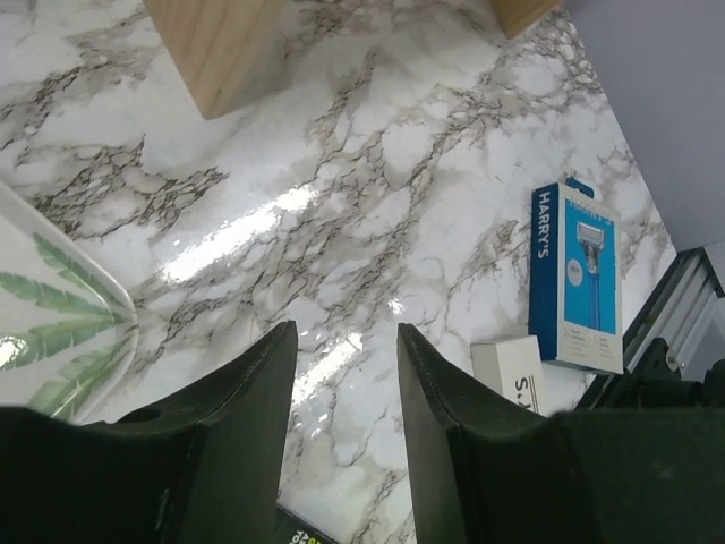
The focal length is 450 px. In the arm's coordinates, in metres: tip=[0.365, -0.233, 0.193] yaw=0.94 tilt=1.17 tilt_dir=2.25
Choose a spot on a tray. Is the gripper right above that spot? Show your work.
Tray: at (69, 322)
Where the gripper would land: (219, 355)
Gap right in the image ≈ -0.087 m
Gap up in the image ≈ 0.017 m
Image right, in the arm's axes = (cos(yaw), sin(yaw)) = (cos(0.94), sin(0.94)) = (0.590, 0.808)
Image up, in the arm's axes = (-sin(yaw), cos(yaw)) = (-0.808, 0.590)
Move = gap right × image right + gap up × image up = -0.087 × (0.590, 0.808) + 0.017 × (-0.808, 0.590) = (-0.065, -0.060) m
Target = tip + move = (0.365, -0.233) + (-0.065, -0.060) = (0.300, -0.293) m
Length of the move = √((-0.065)² + (-0.060)²) = 0.088 m
Lined up (within 0.02 m)? 0.088 ≥ 0.02, so no
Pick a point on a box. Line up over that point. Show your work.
Box: at (574, 299)
Where the gripper would land: (219, 355)
Gap right in the image ≈ 0.342 m
Gap up in the image ≈ 0.062 m
Image right, in the arm's axes = (cos(yaw), sin(yaw)) = (cos(0.94), sin(0.94)) = (0.590, 0.808)
Image up, in the arm's axes = (-sin(yaw), cos(yaw)) = (-0.808, 0.590)
Move = gap right × image right + gap up × image up = 0.342 × (0.590, 0.808) + 0.062 × (-0.808, 0.590) = (0.152, 0.313) m
Target = tip + move = (0.365, -0.233) + (0.152, 0.313) = (0.517, 0.080) m
Length of the move = √(0.152² + 0.313²) = 0.348 m
Lined up before moving (within 0.02 m)? 0.348 ≥ 0.02, so no
